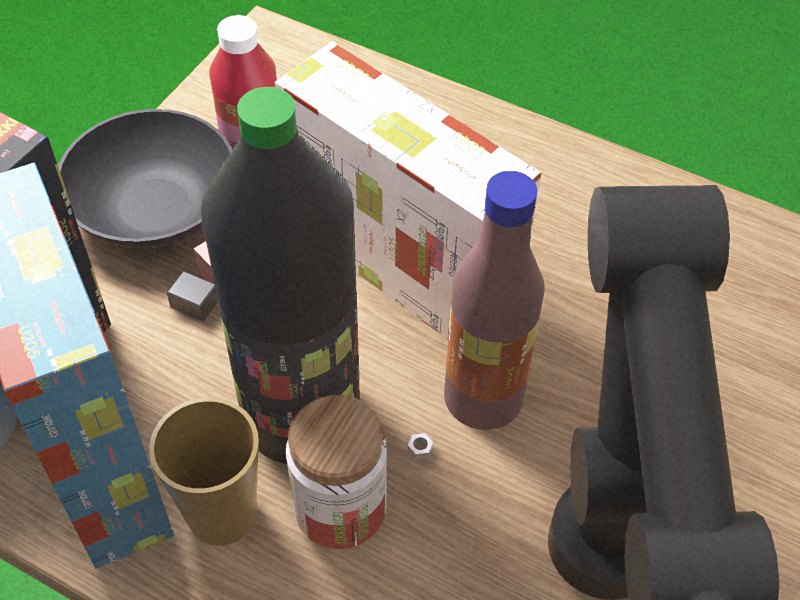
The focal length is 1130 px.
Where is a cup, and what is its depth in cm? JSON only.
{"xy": [208, 460], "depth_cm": 77.7}
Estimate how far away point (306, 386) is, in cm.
73.2
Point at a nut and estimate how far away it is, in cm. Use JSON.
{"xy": [423, 440], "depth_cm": 82.3}
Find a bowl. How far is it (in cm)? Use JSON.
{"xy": [143, 176], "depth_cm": 97.3}
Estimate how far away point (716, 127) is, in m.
2.173
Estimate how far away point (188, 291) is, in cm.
87.9
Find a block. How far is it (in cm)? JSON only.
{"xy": [192, 296], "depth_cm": 87.6}
